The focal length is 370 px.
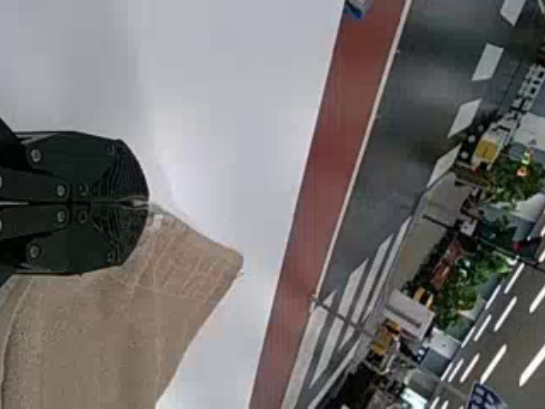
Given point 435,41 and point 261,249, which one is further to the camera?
point 435,41

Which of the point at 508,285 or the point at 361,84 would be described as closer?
the point at 361,84

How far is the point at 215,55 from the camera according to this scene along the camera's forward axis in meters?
0.327

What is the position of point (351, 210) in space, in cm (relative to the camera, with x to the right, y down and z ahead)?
(78.1, 5.9, 364.8)

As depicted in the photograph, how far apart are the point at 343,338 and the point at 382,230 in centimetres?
221.0

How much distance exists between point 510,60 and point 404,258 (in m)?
5.019

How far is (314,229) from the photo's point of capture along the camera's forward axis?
3036 millimetres

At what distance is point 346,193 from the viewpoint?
3298mm

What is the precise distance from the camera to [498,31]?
5.726m

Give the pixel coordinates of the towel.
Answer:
(106, 331)

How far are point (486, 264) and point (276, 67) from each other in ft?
46.168

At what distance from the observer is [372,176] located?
3691 mm

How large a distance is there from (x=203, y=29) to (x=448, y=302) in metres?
11.155

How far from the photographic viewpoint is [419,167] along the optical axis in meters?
5.389

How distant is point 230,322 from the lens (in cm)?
57.2

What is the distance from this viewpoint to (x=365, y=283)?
5727mm

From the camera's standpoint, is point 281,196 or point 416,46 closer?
point 281,196

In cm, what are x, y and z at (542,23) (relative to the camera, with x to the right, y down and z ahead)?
(731.4, -491.9, 990.1)
